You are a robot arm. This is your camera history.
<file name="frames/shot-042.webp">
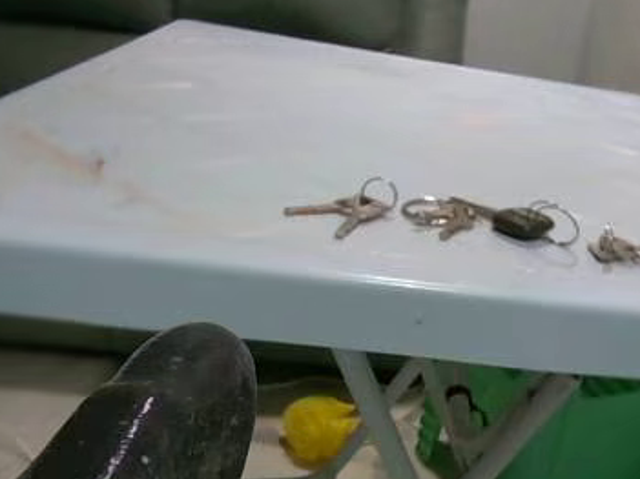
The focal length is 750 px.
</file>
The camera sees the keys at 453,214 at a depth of 46.8 cm.
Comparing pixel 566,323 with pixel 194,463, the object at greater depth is pixel 566,323.
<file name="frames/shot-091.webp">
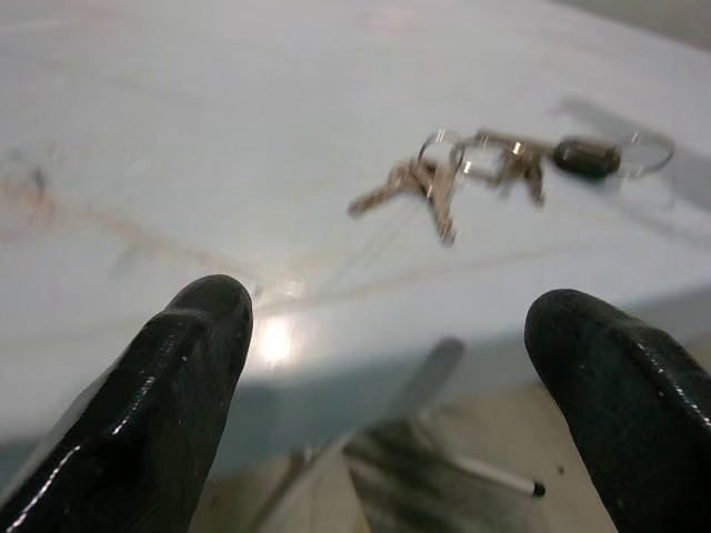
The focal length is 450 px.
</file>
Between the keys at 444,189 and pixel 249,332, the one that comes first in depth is pixel 249,332.
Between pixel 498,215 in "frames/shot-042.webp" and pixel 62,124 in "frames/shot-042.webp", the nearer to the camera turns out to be pixel 498,215 in "frames/shot-042.webp".
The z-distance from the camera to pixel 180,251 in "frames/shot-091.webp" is 15.1 cm.
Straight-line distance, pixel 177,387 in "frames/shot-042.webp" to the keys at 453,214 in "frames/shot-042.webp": 40.1 cm.
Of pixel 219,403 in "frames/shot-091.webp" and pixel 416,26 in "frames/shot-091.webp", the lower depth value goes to pixel 219,403 in "frames/shot-091.webp".
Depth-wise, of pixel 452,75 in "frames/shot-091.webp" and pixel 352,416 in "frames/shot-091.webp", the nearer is pixel 352,416 in "frames/shot-091.webp".
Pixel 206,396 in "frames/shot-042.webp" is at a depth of 8.4 cm.
